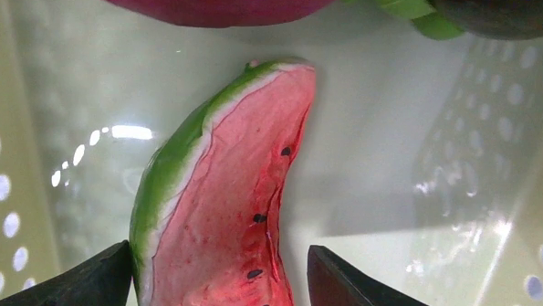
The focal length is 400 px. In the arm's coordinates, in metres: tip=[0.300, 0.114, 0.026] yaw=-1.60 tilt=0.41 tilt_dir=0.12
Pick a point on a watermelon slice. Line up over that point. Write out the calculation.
Watermelon slice: at (210, 280)
Going straight down, the gripper lands at: (219, 253)
Gap right in the image ≈ -0.002 m
Gap up in the image ≈ 0.000 m
Image right, in the arm's axes = (cos(yaw), sin(yaw)) = (cos(-1.60), sin(-1.60)) = (-0.029, -1.000)
Image up, in the arm's axes = (-sin(yaw), cos(yaw)) = (1.000, -0.029)
Move = gap right · image right + gap up · image up = -0.002 · (-0.029, -1.000) + 0.000 · (1.000, -0.029) = (0.000, 0.002) m
Target = tip + move = (0.300, 0.114) + (0.000, 0.002) = (0.300, 0.116) m
Distance to move = √(0.000² + 0.002²) = 0.002 m
Lined up before moving (within 0.02 m)? 0.002 < 0.02, so yes
